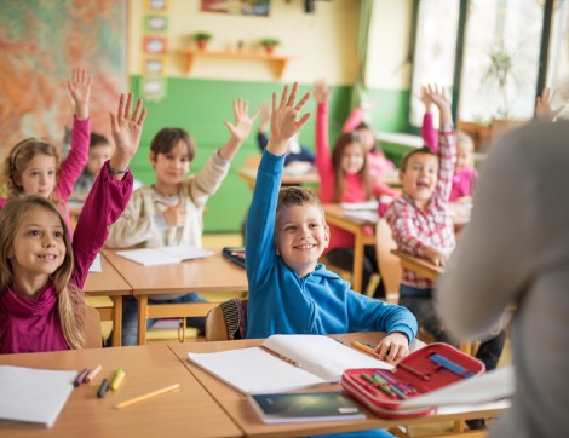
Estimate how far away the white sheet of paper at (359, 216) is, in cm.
471.5
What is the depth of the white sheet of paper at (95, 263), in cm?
322.3
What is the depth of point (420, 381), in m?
1.82
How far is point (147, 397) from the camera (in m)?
1.74
